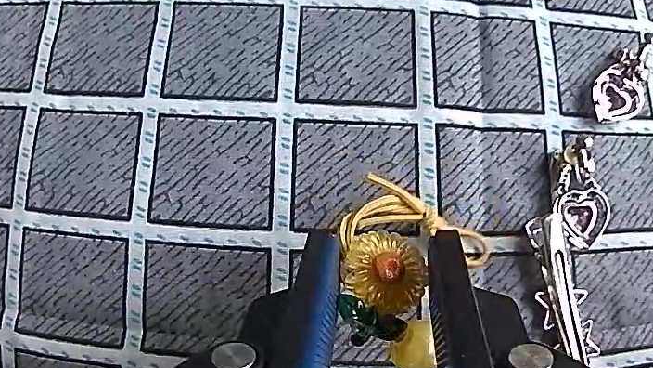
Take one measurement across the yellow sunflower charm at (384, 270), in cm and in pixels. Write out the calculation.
Actual span ≈ 1.8 cm
Edges: (376, 312), (392, 233)
Span in pixels = √((392 - 376)² + (312 - 233)²) = 81 px
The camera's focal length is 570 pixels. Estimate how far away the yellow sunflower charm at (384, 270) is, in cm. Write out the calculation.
Distance from the camera = focal length × actual span / span in pixels = 570 × 1.8 / 81 = 12.7 cm
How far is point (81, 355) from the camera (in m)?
0.14
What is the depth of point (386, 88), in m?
0.18
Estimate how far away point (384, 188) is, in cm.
16.7
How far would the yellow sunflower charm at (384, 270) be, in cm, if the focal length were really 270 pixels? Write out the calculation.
Distance from the camera = focal length × actual span / span in pixels = 270 × 1.8 / 81 = 6.0 cm
